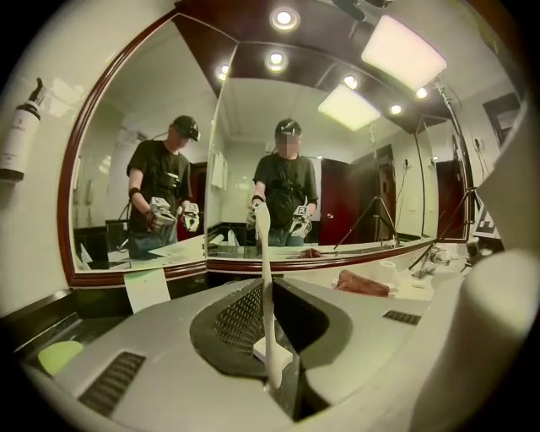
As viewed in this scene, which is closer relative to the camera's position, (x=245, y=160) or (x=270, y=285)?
(x=270, y=285)

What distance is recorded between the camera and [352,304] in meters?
0.05

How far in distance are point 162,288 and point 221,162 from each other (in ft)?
4.38

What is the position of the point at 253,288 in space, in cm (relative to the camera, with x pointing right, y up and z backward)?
(-1.0, -5.6, -8.9)

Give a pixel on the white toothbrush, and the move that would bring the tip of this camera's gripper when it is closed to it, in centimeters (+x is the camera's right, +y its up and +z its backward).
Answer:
(266, 288), offset (-0.8, -1.1, 0.8)

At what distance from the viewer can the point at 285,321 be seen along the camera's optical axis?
0.271ft

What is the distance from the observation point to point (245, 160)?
176.9 cm

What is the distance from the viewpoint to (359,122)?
0.75m

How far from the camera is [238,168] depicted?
176.2 cm

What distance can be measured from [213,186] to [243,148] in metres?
0.88

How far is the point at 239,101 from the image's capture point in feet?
3.42

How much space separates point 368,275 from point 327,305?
541mm

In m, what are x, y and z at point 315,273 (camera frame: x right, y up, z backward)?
(0.157, -0.192, -0.376)

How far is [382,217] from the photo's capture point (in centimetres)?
71.4

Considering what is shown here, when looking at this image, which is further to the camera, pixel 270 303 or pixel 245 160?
pixel 245 160

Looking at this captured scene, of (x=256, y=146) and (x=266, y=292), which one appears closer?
(x=266, y=292)

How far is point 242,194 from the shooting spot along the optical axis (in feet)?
5.86

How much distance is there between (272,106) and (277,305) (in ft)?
5.25
